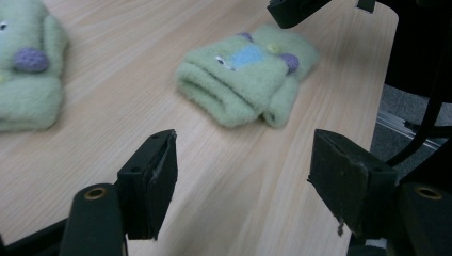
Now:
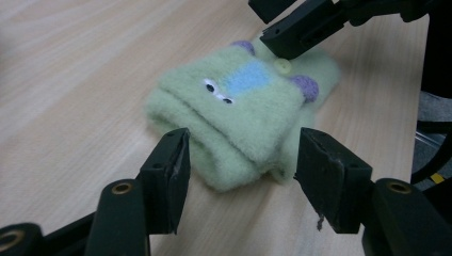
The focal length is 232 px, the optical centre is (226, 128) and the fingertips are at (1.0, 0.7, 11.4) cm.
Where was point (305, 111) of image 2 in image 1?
[290, 78]
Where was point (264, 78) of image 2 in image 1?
[259, 56]
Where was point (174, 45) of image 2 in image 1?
[192, 39]
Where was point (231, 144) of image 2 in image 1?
[236, 93]
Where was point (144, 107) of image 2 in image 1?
[175, 74]
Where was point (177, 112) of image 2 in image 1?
[198, 75]
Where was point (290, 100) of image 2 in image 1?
[277, 68]
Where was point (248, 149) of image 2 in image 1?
[247, 95]
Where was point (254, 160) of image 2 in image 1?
[251, 103]
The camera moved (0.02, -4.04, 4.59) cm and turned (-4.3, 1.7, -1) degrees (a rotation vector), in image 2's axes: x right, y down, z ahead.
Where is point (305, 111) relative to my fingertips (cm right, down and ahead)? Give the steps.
Same point in image 1: (290, 78)
Lens distortion: small
Without the rotation = (290, 78) rotated by (4.3, -1.7, 1) degrees = (285, 61)
Shift in y = 61 - 111 = -50 px
Pixels from centre = 61 - 128 = -67 px
Depth = (focal length · move down - pixels from centre · move ahead) / shift = (232 · (-4.04) - (-67) · 4.59) / (-50) = (-937.28 - (-307.53)) / (-50) = -629.75 / (-50) = 12.6 cm
Right of the camera = (x - centre x) · depth / focal length = (305 - 226) · 12.6 / 232 = 4.3 cm
Down from the camera = (y - centre y) · depth / focal length = (111 - 128) · 12.6 / 232 = -0.9 cm
From the fingertips = (right, down, depth) - fingertips = (4.3, -0.9, 12.6) - (1.0, 0.7, 11.4) = (3.3, -1.6, 1.2) cm
Would closing now pinch that exact spot? no
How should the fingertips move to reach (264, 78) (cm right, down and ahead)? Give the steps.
Same point in image 1: (259, 56)
Lens distortion: small
Without the rotation = (259, 56) rotated by (4.3, -1.7, 1) degrees = (254, 37)
Shift in y = 37 - 78 = -41 px
Pixels from centre = 37 - 128 = -91 px
Depth = (focal length · move down - pixels from centre · move ahead) / shift = (232 · (-4.04) - (-91) · 4.59) / (-41) = (-937.28 - (-417.69)) / (-41) = -519.59 / (-41) = 12.7 cm
Right of the camera = (x - centre x) · depth / focal length = (264 - 226) · 12.7 / 232 = 2.1 cm
Down from the camera = (y - centre y) · depth / focal length = (78 - 128) · 12.7 / 232 = -2.7 cm
From the fingertips = (right, down, depth) - fingertips = (2.1, -2.7, 12.7) - (1.0, 0.7, 11.4) = (1.1, -3.4, 1.3) cm
Would closing now pinch that exact spot? no
